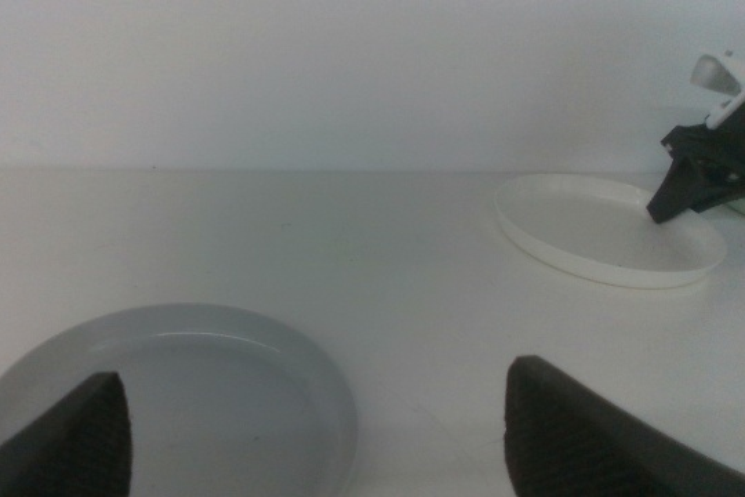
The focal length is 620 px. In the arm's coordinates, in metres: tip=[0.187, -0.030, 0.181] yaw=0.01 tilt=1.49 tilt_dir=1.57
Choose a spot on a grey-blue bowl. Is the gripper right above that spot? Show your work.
Grey-blue bowl: pixel (180, 387)
Going straight down, the gripper lands: below the image
Error right in the image ≈ -0.059 m
Error up in the image ≈ 0.184 m
Image right, in the arm's axes = (cos(yaw), sin(yaw)) = (cos(0.01), sin(0.01)) = (1.000, 0.010)
Image up, in the arm's axes = (-sin(yaw), cos(yaw)) = (-0.010, 1.000)
Move = error right × image right + error up × image up = -0.059 × (1.000, 0.010) + 0.184 × (-0.010, 1.000) = (-0.061, 0.183) m
Goal = tip + move = (0.187, -0.030) + (-0.061, 0.183) = (0.126, 0.153) m
Distance to move = √((-0.061)² + 0.183²) = 0.193 m
Lined up (within 0.02 m)? 0.193 ≥ 0.02, so no
